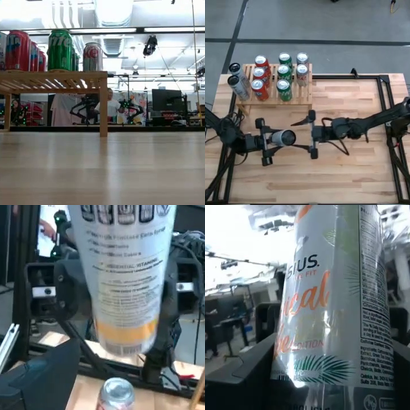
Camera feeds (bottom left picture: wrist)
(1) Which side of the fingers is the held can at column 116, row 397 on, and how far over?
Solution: left: 3.8 centimeters
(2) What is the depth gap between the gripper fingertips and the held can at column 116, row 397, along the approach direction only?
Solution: approx. 17.0 centimeters
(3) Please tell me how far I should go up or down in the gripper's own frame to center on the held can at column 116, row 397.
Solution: down: 19.1 centimeters
